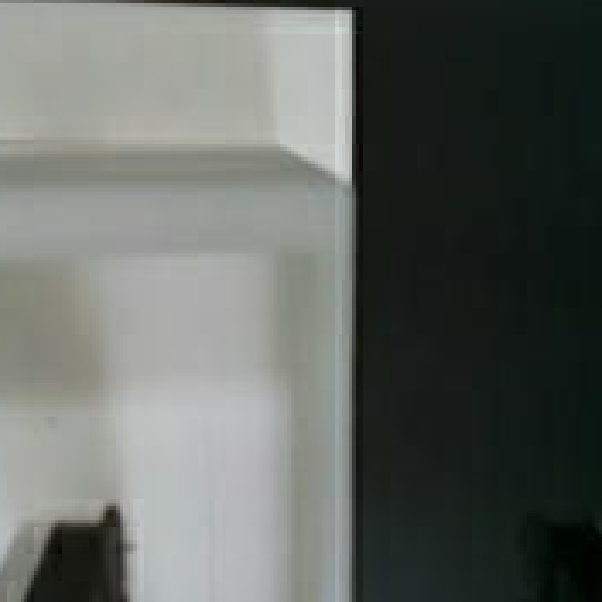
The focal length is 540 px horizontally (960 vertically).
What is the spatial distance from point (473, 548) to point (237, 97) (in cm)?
11.0

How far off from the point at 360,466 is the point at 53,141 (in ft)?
0.337

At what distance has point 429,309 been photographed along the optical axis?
0.165 metres

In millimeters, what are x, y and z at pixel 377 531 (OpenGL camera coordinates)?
(24, -41, -172)

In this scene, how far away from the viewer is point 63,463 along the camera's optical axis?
0.513 ft

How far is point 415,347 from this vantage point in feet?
0.545

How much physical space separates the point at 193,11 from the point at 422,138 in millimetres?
69

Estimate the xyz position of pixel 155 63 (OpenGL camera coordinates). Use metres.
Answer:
(-0.038, 0.035, -0.140)

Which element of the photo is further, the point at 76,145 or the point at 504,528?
the point at 504,528

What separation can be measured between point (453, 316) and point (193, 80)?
87 mm

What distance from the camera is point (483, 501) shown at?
175 mm

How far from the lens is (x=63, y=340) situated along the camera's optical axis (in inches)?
6.01

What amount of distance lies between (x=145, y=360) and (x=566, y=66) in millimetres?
134

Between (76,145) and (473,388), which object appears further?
(473,388)

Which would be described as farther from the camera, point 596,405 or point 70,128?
point 596,405

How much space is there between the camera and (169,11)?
0.459 ft

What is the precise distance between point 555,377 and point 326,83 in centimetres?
9.1

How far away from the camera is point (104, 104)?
5.50 inches

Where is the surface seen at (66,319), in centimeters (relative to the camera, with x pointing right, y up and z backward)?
(-6.7, -0.3, -15.2)

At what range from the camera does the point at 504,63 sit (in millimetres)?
160

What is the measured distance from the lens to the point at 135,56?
14.0 centimetres
